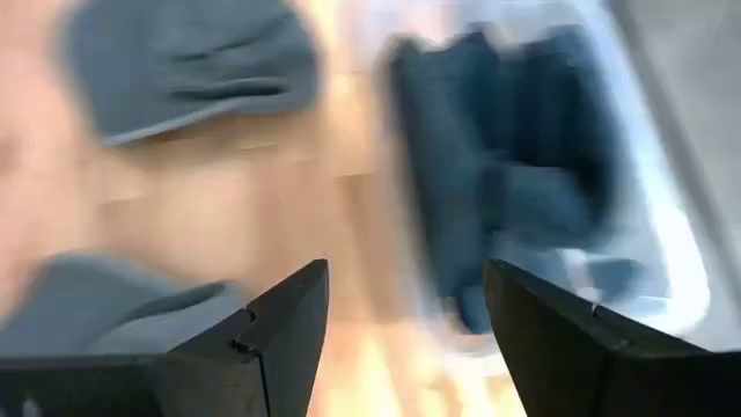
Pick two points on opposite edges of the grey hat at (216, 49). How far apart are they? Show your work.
Real size: about 21.6 cm
Opposite edges: (77, 77), (306, 32)
Apparent size = sqrt((306 - 77)^2 + (77 - 32)^2) = 233 px
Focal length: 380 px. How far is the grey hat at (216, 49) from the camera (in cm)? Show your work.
Distance from the camera = focal length * real size / apparent size = 380 * 21.6 / 233 = 35.2 cm
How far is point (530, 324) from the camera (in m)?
0.080
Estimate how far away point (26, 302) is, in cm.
29.4
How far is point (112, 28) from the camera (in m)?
0.345
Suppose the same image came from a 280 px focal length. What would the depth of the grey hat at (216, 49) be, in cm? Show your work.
Distance from the camera = focal length * real size / apparent size = 280 * 21.6 / 233 = 26.0 cm
